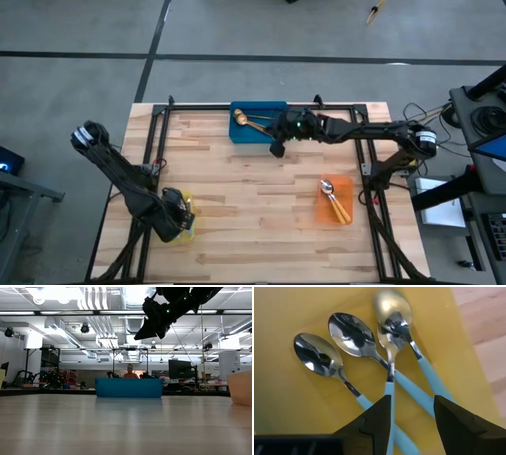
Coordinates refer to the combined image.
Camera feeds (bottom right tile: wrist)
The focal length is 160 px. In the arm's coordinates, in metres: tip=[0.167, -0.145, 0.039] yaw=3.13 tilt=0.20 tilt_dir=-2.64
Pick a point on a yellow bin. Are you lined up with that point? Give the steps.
Yellow bin: pixel (284, 412)
Spot straight below the gripper: (402, 383)
Offset right in the image ~ -0.110 m
Offset up in the image ~ -0.024 m
Image right, in the arm's axes = (cos(yaw), sin(yaw)) = (cos(3.13), sin(3.13)) = (-1.000, 0.012)
Image up, in the arm's axes = (-sin(yaw), cos(yaw)) = (-0.012, -1.000)
Move = offset right * image right + offset up * image up = -0.110 * (-1.000, 0.012) + (-0.024) * (-0.012, -1.000) = (0.110, 0.023) m
Goal = tip + move = (0.167, -0.145) + (0.110, 0.023) = (0.277, -0.122) m
Distance to move = sqrt(0.110**2 + 0.023**2) = 0.112 m
Lined up (within 0.02 m)? 0.112 >= 0.02, so no
